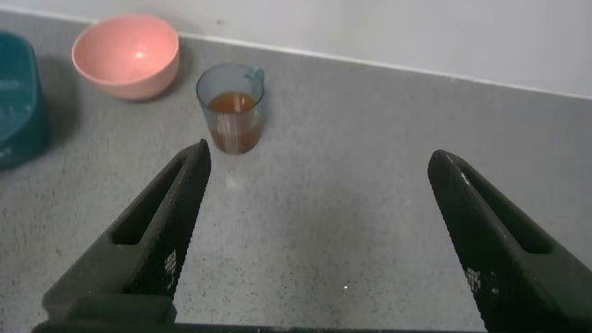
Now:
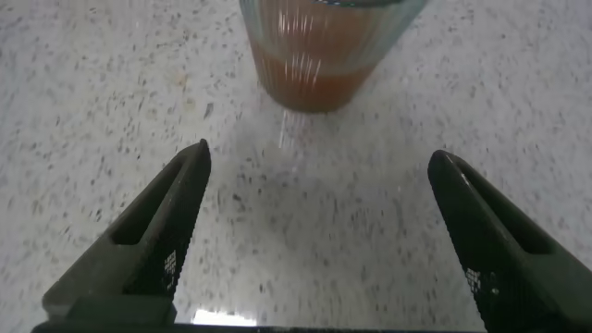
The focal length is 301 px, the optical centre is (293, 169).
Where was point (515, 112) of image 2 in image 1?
[326, 149]
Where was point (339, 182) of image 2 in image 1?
[248, 181]
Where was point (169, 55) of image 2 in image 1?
[174, 136]
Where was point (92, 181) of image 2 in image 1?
[141, 186]
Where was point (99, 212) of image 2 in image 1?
hidden
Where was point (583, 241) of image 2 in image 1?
[357, 198]
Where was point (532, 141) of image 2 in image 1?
[334, 160]
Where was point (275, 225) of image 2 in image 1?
[220, 199]
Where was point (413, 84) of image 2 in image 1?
[280, 141]
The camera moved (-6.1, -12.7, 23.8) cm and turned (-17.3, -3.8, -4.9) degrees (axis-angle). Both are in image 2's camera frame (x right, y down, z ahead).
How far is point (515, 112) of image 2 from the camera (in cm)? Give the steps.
In image 1: (326, 149)
Lens distortion: small
Corrected for the turn = (326, 149) rotated by (17.3, 3.8, 4.9) degrees = (355, 56)
Parallax in x = 355 − 515 = -160 px
Pixels from centre = 355 − 293 = 62 px
Depth = (focal length × move right − pixels from centre × move ahead) ÷ parallax = (301 × (-6.1) − 62 × 23.8) ÷ (-160) = (-1836.1 − 1475.6) ÷ (-160) = -3311.7 ÷ (-160) = 20.7 cm
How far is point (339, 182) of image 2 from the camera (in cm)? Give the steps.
In image 1: (248, 181)
Lens distortion: small
Corrected for the turn = (248, 181) rotated by (17.3, 3.8, 4.9) degrees = (270, 85)
Parallax in y = 85 − 182 = -97 px
Pixels from centre = 85 − 169 = -84 px
Depth = (focal length × move down − pixels from centre × move ahead) ÷ parallax = (301 × (-12.7) − (-84) × 23.8) ÷ (-97) = (-3822.7 − (-1999.2)) ÷ (-97) = -1823.5 ÷ (-97) = 18.8 cm
